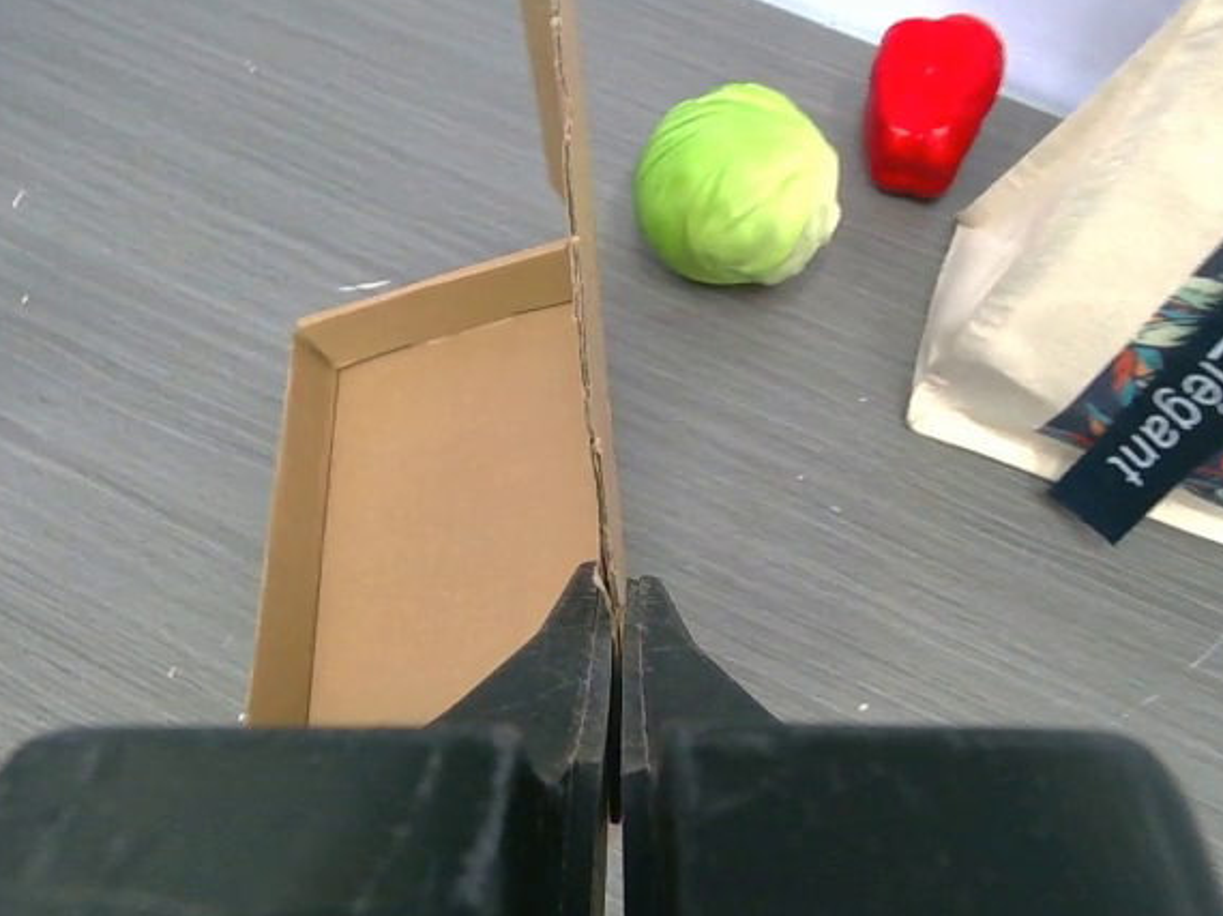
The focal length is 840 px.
* **the red pepper width across:** 62 mm
* **farther target (the tote bag, the red pepper):** the red pepper
* **the red pepper end-to-end length:** 93 mm
